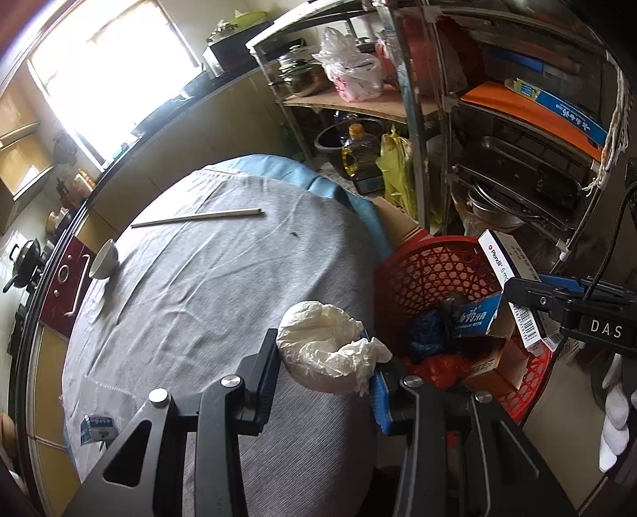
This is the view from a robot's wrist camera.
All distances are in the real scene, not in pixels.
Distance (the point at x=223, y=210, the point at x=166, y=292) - 6.5 inches
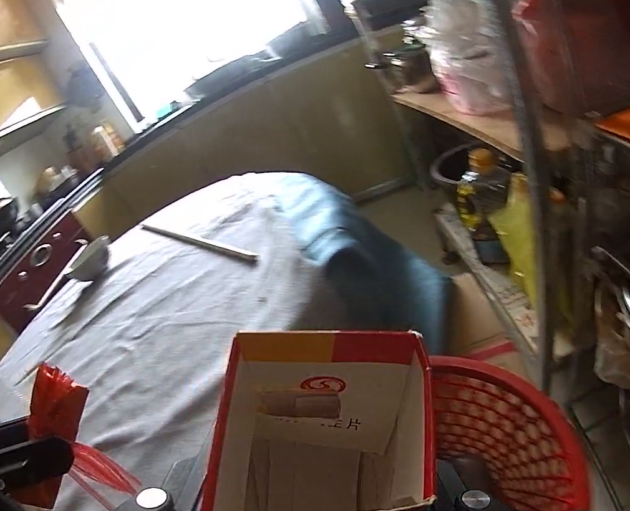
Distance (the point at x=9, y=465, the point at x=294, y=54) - 64.6 inches
